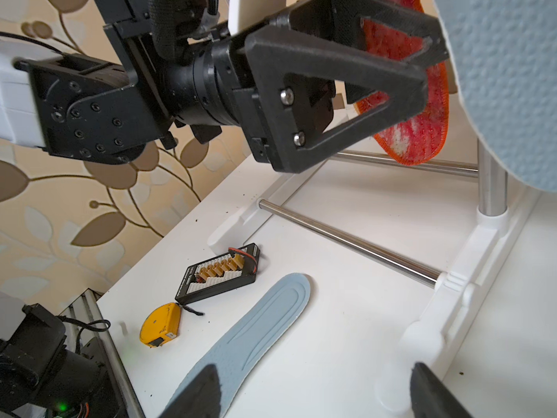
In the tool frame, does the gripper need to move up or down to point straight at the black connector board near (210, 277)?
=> down
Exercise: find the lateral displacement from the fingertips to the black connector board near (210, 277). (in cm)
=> left by 17.3 centimetres
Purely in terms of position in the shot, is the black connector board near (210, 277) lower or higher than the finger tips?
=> higher
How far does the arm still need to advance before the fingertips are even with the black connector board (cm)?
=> about 29.6 centimetres
